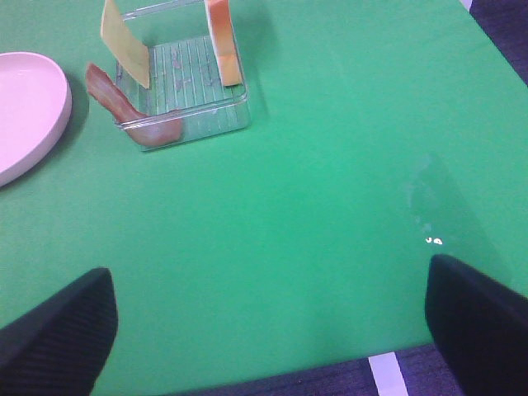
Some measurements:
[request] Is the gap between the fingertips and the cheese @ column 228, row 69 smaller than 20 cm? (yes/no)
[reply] No.
